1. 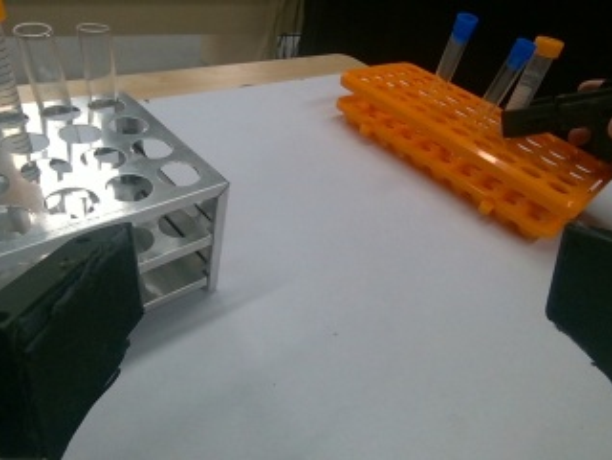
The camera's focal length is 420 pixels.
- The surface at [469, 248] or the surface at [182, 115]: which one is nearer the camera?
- The surface at [469, 248].
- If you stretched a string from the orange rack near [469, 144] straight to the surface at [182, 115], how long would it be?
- 25.2 cm.
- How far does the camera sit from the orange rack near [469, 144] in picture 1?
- 34.6 cm.
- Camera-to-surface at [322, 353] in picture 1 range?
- 22.0 cm.
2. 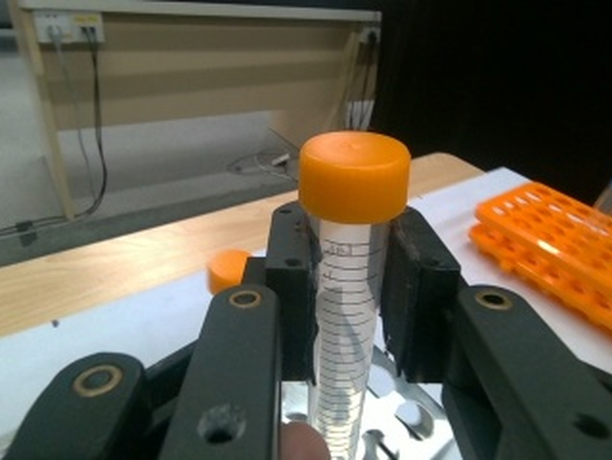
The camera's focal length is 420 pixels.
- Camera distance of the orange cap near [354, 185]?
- 8.4 cm.
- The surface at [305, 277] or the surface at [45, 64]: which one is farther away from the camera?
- The surface at [45, 64].
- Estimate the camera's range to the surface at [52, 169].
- 140.8 cm.
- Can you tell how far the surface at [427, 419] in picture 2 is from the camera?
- 18.5 cm.
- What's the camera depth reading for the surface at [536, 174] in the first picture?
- 33.4 cm.
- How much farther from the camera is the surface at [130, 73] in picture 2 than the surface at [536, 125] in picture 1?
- 99.4 cm.
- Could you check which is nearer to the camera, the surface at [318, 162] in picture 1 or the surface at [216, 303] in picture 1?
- The surface at [216, 303] in picture 1.
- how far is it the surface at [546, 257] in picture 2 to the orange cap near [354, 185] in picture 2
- 34.5 cm.
